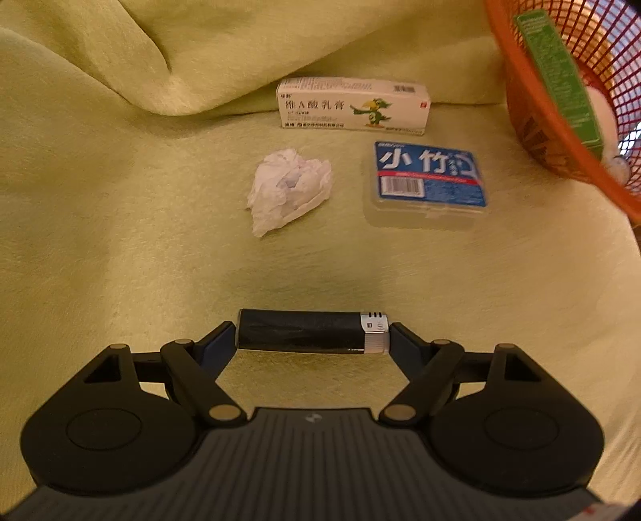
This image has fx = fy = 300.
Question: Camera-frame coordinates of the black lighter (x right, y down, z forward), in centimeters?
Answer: (-0.3, 3.3, 14.2)

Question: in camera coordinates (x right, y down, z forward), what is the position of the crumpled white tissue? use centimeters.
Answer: (-1.7, -4.9, 19.2)

